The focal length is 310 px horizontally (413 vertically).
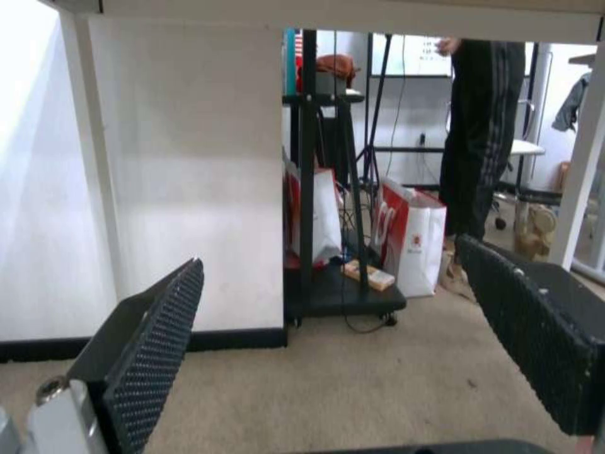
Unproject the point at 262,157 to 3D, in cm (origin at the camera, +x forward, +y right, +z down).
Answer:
(81.0, -11.0, -14.7)

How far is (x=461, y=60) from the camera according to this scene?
1.27 m

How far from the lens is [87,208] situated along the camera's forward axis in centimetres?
78.8

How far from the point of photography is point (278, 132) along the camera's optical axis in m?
0.80

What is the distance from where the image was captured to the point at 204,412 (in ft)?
2.38

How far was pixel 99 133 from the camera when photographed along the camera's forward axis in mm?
690

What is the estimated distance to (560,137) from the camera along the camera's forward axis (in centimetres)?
268.1

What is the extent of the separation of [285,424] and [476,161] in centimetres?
104.0

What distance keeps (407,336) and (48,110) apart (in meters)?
1.10

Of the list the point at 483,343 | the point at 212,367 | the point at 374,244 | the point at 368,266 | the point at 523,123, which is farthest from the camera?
the point at 523,123

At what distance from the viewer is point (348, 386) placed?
0.81 metres

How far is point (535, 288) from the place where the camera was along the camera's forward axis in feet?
0.26

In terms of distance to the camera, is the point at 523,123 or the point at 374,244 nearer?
the point at 374,244

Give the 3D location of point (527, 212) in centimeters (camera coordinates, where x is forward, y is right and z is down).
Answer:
(147.5, 108.2, -7.4)

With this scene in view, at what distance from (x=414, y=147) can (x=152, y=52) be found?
2.69m

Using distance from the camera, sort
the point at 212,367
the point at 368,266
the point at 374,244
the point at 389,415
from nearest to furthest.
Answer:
the point at 389,415 < the point at 212,367 < the point at 368,266 < the point at 374,244

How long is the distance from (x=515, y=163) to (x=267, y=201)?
293.6 centimetres

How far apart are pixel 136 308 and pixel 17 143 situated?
93.4 cm

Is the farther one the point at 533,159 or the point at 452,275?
the point at 533,159

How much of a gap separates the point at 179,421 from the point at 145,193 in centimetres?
43.3

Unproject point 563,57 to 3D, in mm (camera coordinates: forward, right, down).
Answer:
(2572, 2197, -1116)

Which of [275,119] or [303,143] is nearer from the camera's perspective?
[275,119]

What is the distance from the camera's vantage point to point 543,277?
0.08 meters
